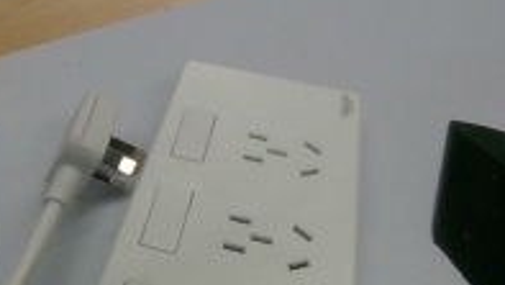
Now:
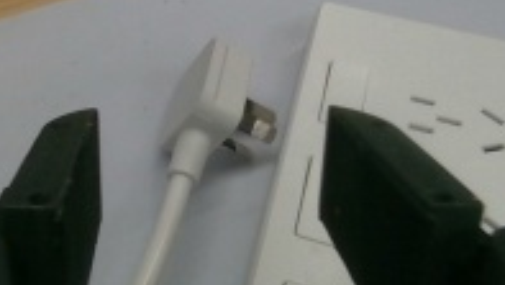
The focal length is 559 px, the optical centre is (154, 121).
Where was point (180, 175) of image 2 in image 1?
[52, 202]
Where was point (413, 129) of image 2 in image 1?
[247, 159]
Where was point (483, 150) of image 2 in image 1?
[300, 174]
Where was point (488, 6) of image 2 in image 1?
[336, 61]
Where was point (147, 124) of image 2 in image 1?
[39, 165]
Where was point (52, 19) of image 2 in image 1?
out of view
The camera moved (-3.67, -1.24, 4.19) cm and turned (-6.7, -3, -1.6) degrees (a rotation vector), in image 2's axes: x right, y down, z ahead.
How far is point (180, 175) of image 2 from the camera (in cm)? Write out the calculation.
Same point in image 1: (52, 202)
Lens distortion: small
Corrected for the turn = (52, 202) rotated by (6.7, 3, 1.6) degrees = (82, 133)
Parallax in x = 82 - 180 = -98 px
Pixels from centre = 82 - 154 = -72 px
Depth = (focal length * move right - pixels from centre * move ahead) / parallax = (559 * (-3.67) - (-72) * 4.19) / (-98) = (-2051.53 - (-301.68)) / (-98) = -1749.85 / (-98) = 17.9 cm
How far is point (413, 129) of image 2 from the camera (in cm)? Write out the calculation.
Same point in image 1: (247, 159)
Lens distortion: small
Corrected for the turn = (247, 159) rotated by (6.7, 3, 1.6) degrees = (277, 97)
Parallax in x = 277 - 413 = -136 px
Pixels from centre = 277 - 154 = 123 px
Depth = (focal length * move right - pixels from centre * move ahead) / parallax = (559 * (-3.67) - 123 * 4.19) / (-136) = (-2051.53 - 515.37) / (-136) = -2566.9 / (-136) = 18.9 cm
